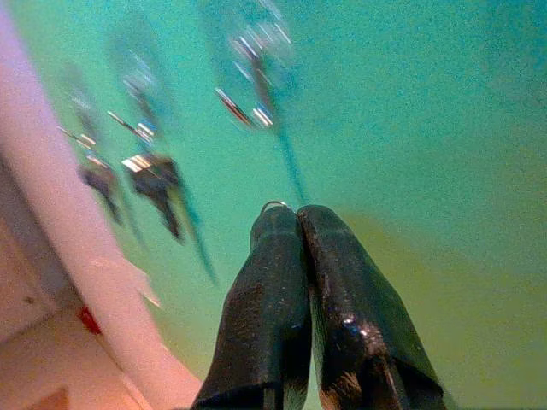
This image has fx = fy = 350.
Depth order question: does point x=539, y=320 come after point x=357, y=284 going away from the camera? (Y/N)
Y

what is distance of point x=467, y=30 to the camera
I need it in centimeters.
7.4

How far into the scene is point x=520, y=110, counting from the camera? I need it in centimeters.
7.4

the depth at point x=537, y=286? I need it in centimeters.
8.5

If I'm looking through this camera, how far away is point x=538, y=303? I need it in centimeters.
8.6

